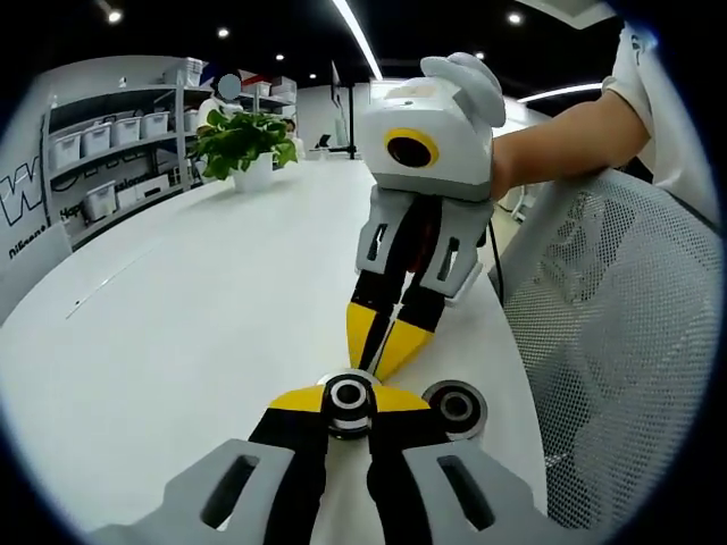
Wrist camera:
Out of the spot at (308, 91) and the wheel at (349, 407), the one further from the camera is the spot at (308, 91).
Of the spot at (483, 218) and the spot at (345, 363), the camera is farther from the spot at (345, 363).
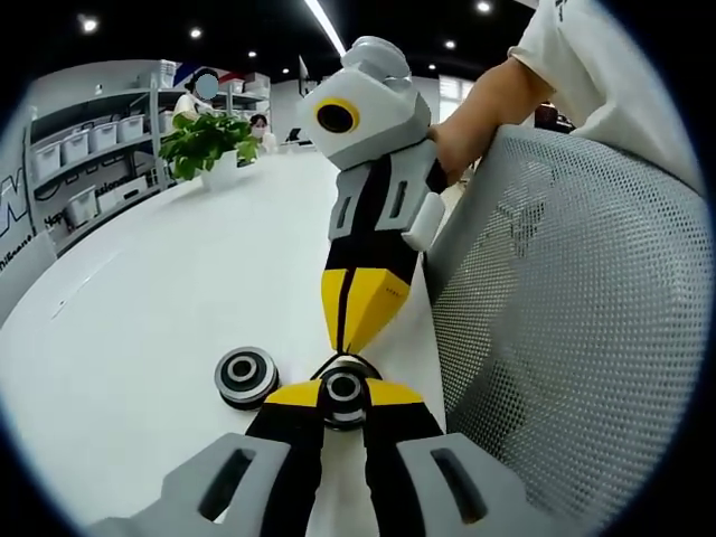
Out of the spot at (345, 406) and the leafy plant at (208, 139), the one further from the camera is the leafy plant at (208, 139).
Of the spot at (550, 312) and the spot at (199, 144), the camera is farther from the spot at (199, 144).
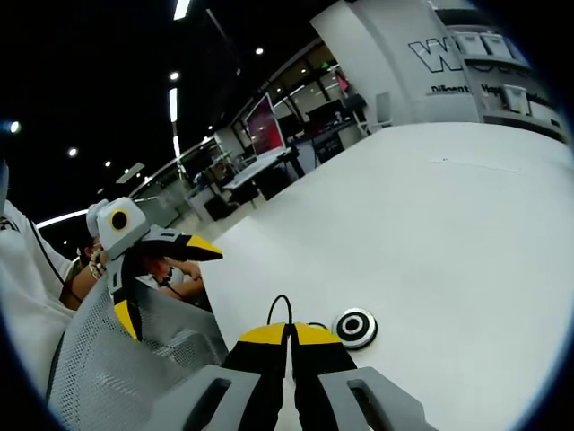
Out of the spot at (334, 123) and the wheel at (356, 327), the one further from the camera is the spot at (334, 123).
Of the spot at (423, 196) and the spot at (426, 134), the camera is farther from the spot at (426, 134).
